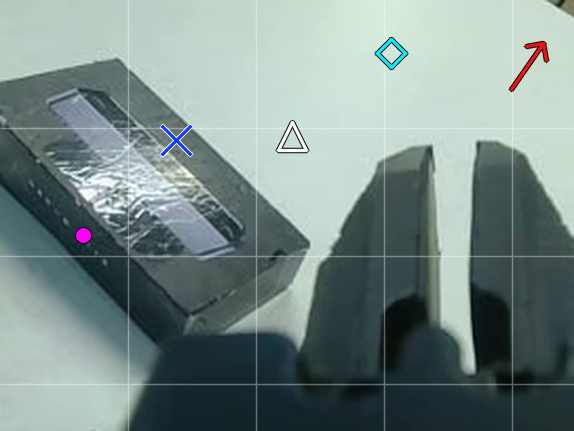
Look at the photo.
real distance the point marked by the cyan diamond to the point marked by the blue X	217 millimetres
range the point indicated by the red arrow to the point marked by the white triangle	329 millimetres
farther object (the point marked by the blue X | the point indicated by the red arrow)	the point indicated by the red arrow
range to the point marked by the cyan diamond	430 millimetres
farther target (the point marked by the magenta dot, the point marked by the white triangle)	the point marked by the white triangle
